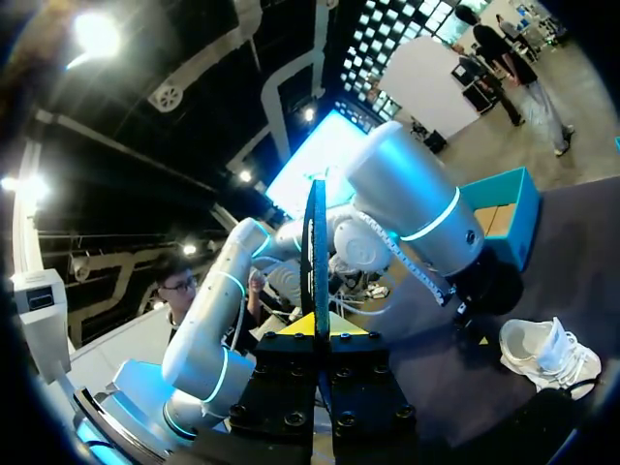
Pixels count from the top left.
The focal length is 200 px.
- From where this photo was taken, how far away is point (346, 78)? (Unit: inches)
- 206.4 in
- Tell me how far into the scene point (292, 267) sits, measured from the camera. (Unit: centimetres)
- 324.3 cm
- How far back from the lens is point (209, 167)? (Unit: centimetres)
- 490.7 cm
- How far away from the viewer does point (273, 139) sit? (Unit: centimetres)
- 580.2 cm
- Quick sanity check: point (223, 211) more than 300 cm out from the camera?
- yep
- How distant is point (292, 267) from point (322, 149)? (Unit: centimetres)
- 207.6 cm
